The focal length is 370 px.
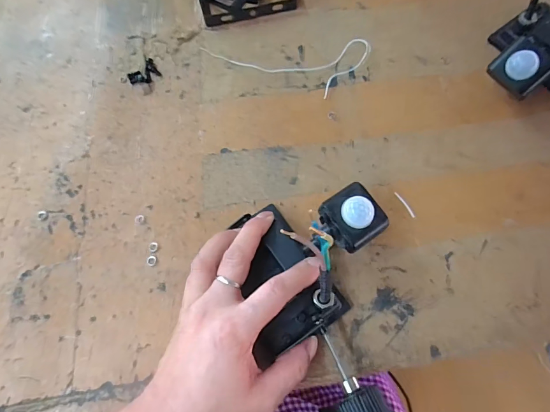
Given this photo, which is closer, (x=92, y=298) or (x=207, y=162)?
(x=92, y=298)

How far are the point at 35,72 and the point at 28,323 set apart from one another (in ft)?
0.816

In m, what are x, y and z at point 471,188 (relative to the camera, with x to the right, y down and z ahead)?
(0.173, -0.015, 0.318)

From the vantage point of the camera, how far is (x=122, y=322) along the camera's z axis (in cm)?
29.0

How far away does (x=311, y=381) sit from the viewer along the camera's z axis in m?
0.273

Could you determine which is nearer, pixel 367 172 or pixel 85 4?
pixel 367 172

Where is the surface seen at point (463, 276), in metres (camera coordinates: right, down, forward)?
(0.153, 0.057, 0.294)

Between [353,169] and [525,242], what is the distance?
0.507 ft

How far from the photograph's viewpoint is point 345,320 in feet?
0.940

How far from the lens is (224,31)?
39.8 centimetres

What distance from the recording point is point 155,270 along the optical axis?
1.008 ft

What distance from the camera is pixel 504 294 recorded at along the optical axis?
287mm

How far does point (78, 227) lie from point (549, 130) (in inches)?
17.30

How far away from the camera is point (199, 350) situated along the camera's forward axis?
0.229 m

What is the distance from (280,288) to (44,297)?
0.647 ft

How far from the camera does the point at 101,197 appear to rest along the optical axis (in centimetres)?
32.9

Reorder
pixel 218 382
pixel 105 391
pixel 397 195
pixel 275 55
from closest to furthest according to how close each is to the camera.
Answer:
pixel 218 382
pixel 105 391
pixel 397 195
pixel 275 55

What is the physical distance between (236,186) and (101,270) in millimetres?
132

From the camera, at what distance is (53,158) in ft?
1.111

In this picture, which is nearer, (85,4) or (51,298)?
(51,298)

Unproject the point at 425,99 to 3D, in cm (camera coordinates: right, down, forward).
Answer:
(14.7, -10.5, 35.6)

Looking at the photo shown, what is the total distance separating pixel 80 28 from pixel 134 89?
0.351ft

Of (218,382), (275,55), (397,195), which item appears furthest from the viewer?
(275,55)
